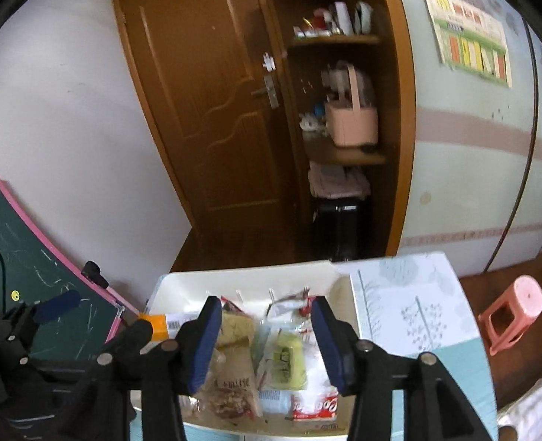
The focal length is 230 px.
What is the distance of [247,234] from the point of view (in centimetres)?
164.5

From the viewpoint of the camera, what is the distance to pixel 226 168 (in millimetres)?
1432

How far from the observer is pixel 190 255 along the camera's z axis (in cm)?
157.4

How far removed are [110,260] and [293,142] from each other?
1175mm

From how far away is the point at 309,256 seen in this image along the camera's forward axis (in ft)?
4.504

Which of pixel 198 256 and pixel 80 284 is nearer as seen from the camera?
pixel 80 284

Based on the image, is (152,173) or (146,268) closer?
(146,268)

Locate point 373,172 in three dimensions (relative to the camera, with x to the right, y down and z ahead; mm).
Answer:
(447, -219, 910)

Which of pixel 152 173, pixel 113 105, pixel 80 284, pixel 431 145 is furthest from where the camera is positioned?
pixel 152 173

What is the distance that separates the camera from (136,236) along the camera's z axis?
3.654 feet

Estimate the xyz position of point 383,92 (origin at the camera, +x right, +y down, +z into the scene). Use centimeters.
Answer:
(37.1, -43.1, 60.0)

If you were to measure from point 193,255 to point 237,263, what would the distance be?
0.379 metres

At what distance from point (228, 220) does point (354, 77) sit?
131.1cm

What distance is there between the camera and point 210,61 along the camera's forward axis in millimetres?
1014

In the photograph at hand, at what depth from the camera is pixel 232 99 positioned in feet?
3.804

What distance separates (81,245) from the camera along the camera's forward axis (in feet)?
2.377

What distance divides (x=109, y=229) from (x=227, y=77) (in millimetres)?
1016
